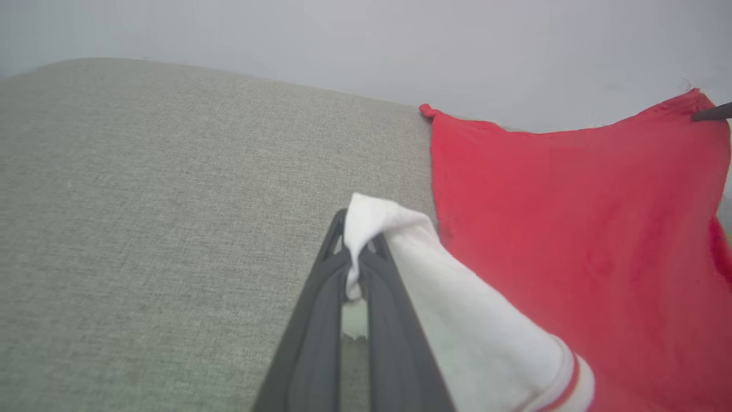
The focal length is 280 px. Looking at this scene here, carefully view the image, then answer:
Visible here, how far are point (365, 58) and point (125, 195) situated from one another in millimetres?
447

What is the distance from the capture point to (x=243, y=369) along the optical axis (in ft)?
0.413

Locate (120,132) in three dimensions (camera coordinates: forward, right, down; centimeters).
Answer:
(22.0, -19.7, -5.2)

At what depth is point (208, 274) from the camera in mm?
152

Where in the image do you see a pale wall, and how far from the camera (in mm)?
(343, 35), 486 mm

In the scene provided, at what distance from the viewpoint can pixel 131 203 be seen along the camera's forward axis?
173mm

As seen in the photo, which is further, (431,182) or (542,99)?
(542,99)

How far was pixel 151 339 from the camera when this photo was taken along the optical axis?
12.5 centimetres

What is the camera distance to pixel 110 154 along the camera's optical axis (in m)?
0.199

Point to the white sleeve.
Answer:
(401, 252)

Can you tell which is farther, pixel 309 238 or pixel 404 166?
pixel 404 166

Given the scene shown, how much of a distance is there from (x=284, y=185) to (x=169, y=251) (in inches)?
3.32

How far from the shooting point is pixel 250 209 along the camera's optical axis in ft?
0.618

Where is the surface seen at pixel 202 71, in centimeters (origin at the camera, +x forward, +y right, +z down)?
(35.9, -21.1, -16.4)

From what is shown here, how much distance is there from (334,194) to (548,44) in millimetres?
540

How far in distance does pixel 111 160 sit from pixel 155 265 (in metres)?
0.105

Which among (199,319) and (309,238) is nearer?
(199,319)

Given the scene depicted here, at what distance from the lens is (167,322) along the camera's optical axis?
0.432ft

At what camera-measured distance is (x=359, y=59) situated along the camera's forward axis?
0.512 meters
